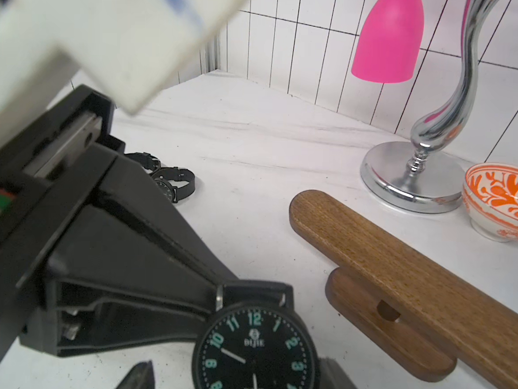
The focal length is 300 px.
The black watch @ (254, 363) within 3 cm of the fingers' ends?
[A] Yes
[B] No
A
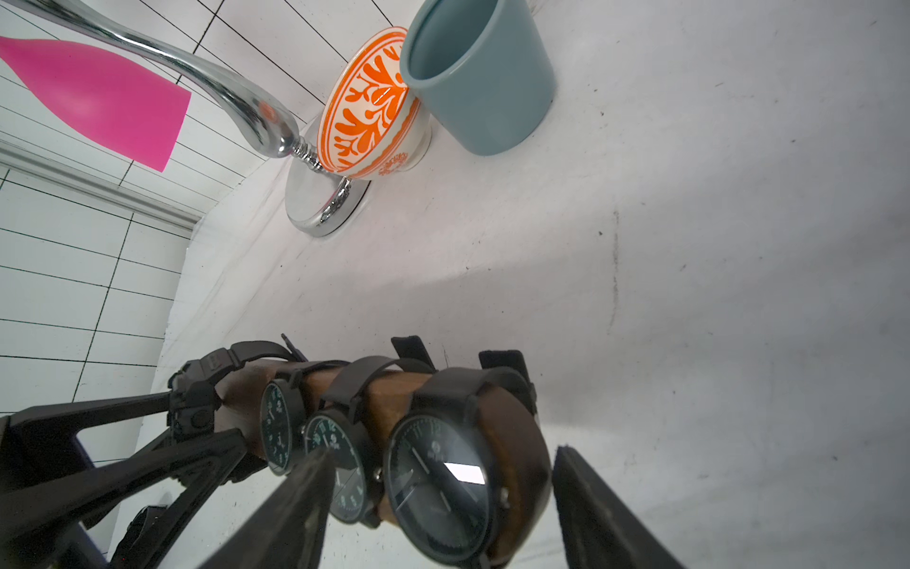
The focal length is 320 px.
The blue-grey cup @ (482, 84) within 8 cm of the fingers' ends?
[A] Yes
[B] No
B
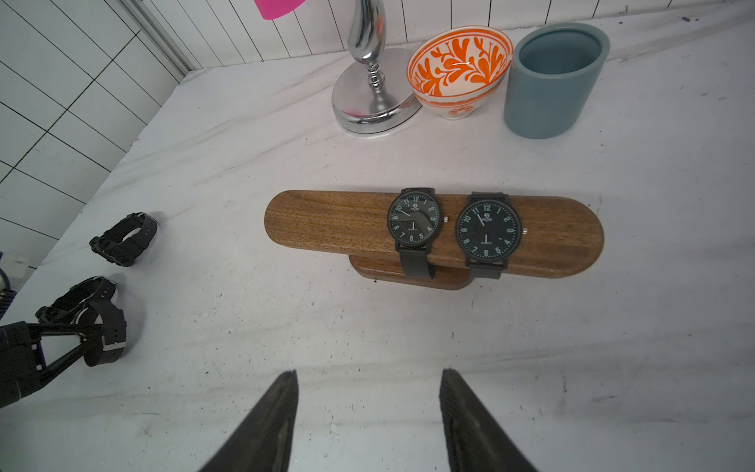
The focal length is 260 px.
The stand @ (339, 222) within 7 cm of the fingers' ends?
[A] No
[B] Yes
A
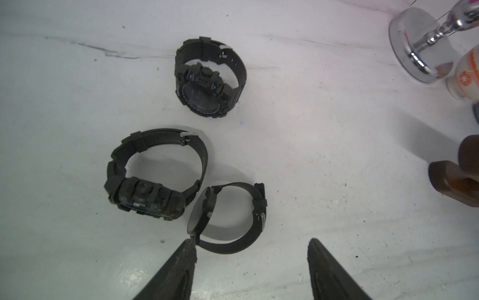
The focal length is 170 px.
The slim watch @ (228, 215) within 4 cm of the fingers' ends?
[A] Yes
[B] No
B
